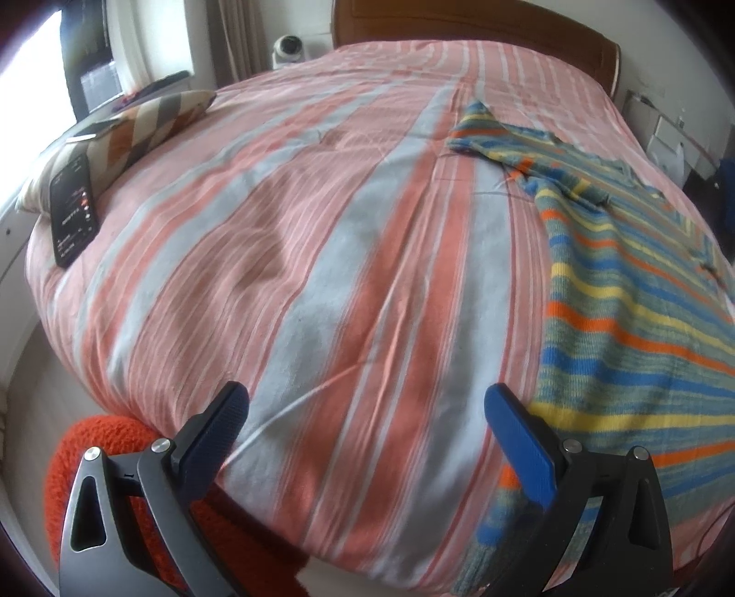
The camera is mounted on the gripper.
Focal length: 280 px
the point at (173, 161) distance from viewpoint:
243 millimeters
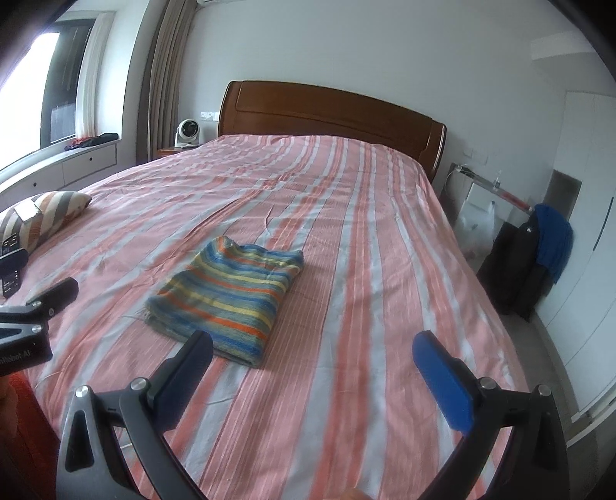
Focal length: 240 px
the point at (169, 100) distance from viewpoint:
1588 millimeters
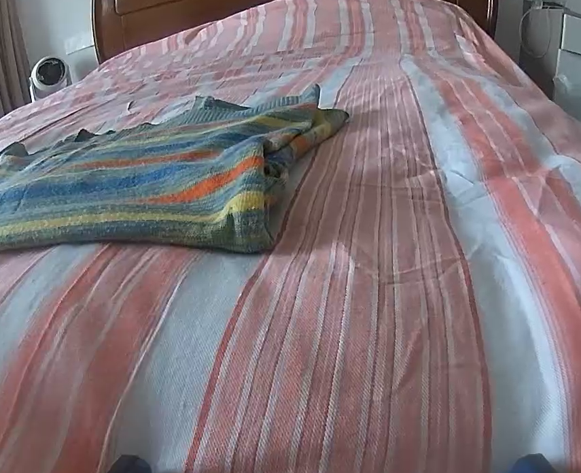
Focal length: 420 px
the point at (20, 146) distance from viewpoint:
444 millimeters
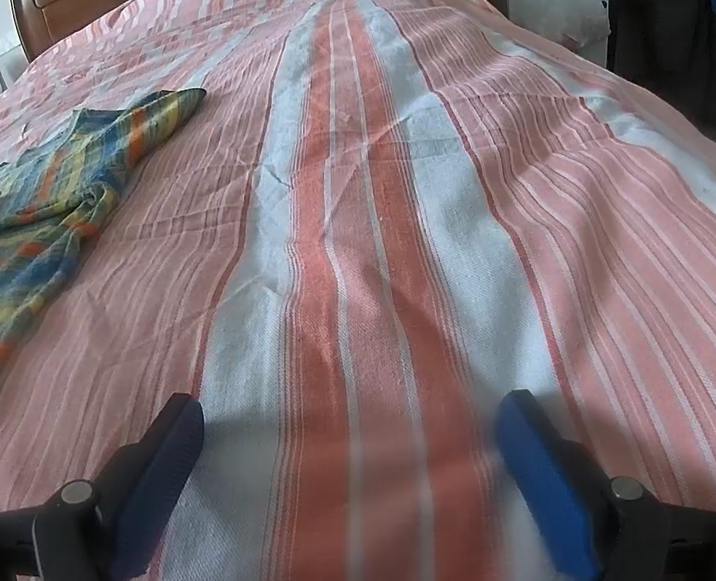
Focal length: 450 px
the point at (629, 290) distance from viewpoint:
111 millimeters
